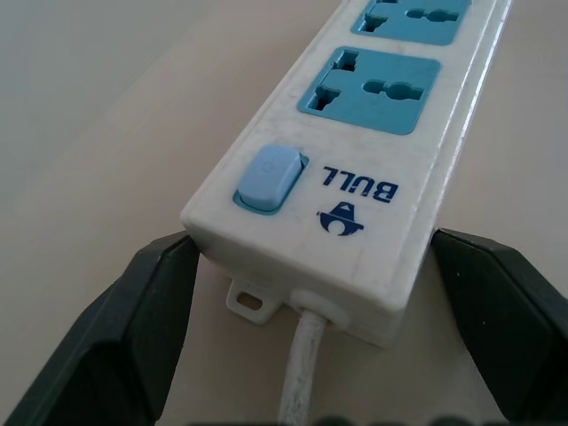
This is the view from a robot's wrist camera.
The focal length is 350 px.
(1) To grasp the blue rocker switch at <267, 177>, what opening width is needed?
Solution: 1.2cm, roughly.
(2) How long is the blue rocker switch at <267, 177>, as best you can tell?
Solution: I'd guess 1.8cm.
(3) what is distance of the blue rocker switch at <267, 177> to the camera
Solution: About 8.2cm.
